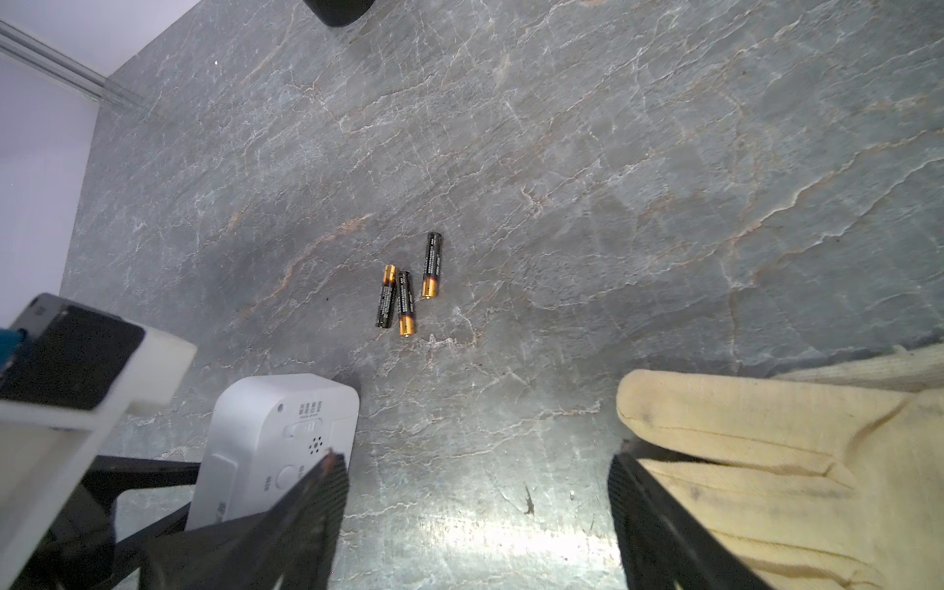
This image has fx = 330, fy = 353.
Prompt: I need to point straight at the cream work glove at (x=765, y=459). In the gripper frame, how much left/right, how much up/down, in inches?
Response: 4.9 in right / 1.5 in down

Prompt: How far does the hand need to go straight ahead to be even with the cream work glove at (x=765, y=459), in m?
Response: 0.035 m

